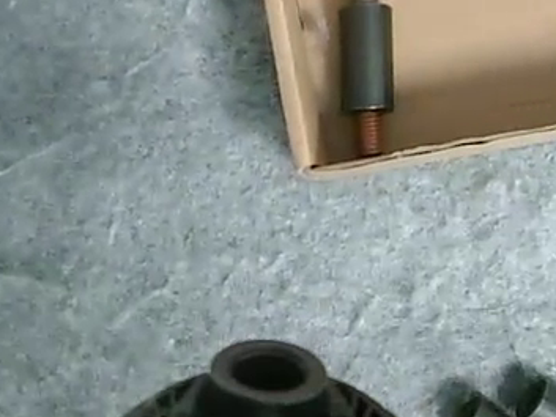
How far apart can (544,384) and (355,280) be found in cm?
7.3

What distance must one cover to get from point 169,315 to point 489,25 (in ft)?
0.497

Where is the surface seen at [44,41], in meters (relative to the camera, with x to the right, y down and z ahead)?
(-0.085, -0.060, 0.268)

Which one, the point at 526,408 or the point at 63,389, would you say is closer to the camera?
the point at 526,408

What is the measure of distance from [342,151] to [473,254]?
58mm

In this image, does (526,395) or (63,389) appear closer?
(526,395)

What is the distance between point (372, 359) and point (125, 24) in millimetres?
150

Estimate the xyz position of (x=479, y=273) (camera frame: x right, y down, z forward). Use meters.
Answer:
(0.071, 0.023, 0.246)

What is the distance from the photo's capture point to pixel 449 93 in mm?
245

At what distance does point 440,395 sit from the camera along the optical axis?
0.815ft

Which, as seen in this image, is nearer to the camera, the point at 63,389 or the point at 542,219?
the point at 542,219

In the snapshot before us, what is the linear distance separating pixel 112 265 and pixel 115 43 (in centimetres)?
8.1

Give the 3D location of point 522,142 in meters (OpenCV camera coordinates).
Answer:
(0.069, -0.019, 0.200)

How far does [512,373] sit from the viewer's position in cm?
24.5

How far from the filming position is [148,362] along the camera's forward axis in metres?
0.263

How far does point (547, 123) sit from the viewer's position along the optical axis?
24.1 cm

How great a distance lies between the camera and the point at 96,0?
0.266 m

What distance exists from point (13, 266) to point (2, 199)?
0.084 feet

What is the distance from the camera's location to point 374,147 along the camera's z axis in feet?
0.792

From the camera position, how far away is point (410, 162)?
0.678 feet

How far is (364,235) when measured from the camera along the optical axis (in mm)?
252
